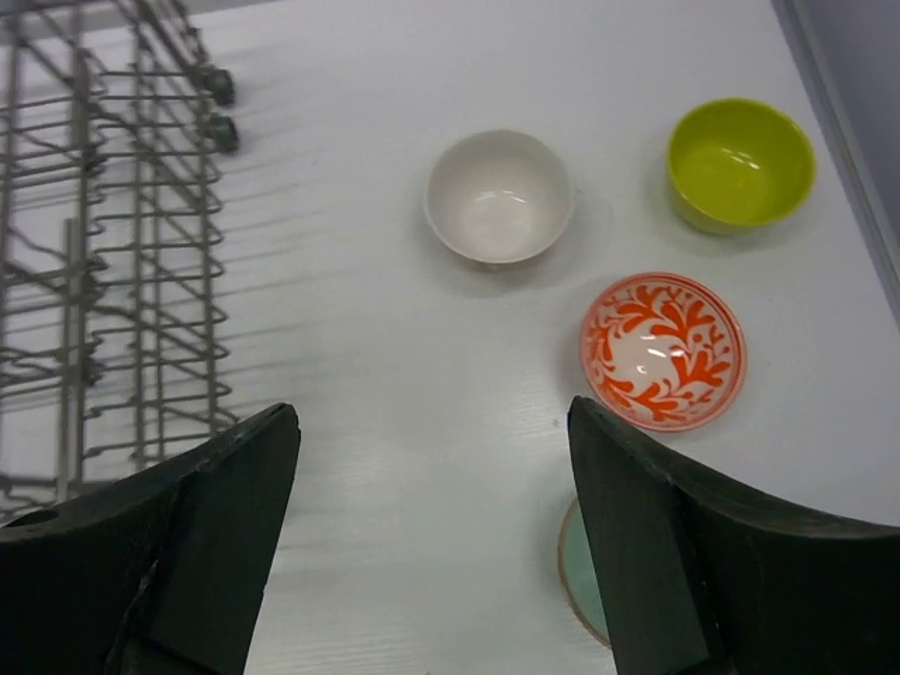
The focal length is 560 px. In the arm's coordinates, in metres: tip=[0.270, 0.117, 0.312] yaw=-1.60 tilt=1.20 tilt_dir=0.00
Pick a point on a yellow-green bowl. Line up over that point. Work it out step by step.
Yellow-green bowl: at (741, 161)
Going straight down, the gripper lands at: (474, 488)
Error right in the picture ≈ 0.232 m
Error up in the picture ≈ 0.264 m
Picture right, in the arm's axes = (cos(yaw), sin(yaw)) = (cos(-1.60), sin(-1.60)) = (-0.029, -1.000)
Picture up, in the arm's axes = (-sin(yaw), cos(yaw)) = (1.000, -0.029)
Move = error right * picture right + error up * picture up = 0.232 * (-0.029, -1.000) + 0.264 * (1.000, -0.029) = (0.257, -0.240) m
New position = tip + move = (0.270, 0.117) + (0.257, -0.240) = (0.527, -0.123) m
Length of the move = sqrt(0.257^2 + (-0.240)^2) = 0.352 m
Lined up before moving (within 0.02 m)? 0.352 >= 0.02, so no
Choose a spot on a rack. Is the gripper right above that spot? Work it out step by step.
Rack: at (110, 315)
Going straight down, the gripper lands at: (474, 488)
Error right in the picture ≈ -0.291 m
Error up in the picture ≈ 0.136 m
Picture right, in the arm's axes = (cos(yaw), sin(yaw)) = (cos(-1.60), sin(-1.60)) = (-0.029, -1.000)
Picture up, in the arm's axes = (-sin(yaw), cos(yaw)) = (1.000, -0.029)
Move = error right * picture right + error up * picture up = -0.291 * (-0.029, -1.000) + 0.136 * (1.000, -0.029) = (0.144, 0.287) m
New position = tip + move = (0.270, 0.117) + (0.144, 0.287) = (0.414, 0.404) m
Length of the move = sqrt(0.144^2 + 0.287^2) = 0.321 m
Lined up (within 0.02 m)? 0.321 >= 0.02, so no
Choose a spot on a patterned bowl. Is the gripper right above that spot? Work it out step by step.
Patterned bowl: at (664, 350)
Going straight down, the gripper lands at: (474, 488)
Error right in the picture ≈ 0.149 m
Error up in the picture ≈ 0.099 m
Picture right, in the arm's axes = (cos(yaw), sin(yaw)) = (cos(-1.60), sin(-1.60)) = (-0.029, -1.000)
Picture up, in the arm's axes = (-sin(yaw), cos(yaw)) = (1.000, -0.029)
Move = error right * picture right + error up * picture up = 0.149 * (-0.029, -1.000) + 0.099 * (1.000, -0.029) = (0.095, -0.152) m
New position = tip + move = (0.270, 0.117) + (0.095, -0.152) = (0.365, -0.035) m
Length of the move = sqrt(0.095^2 + (-0.152)^2) = 0.179 m
Lined up (within 0.02 m)? 0.179 >= 0.02, so no
